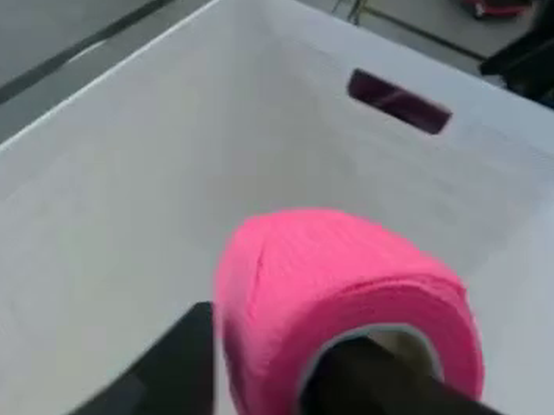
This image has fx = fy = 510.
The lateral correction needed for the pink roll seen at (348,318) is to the right.
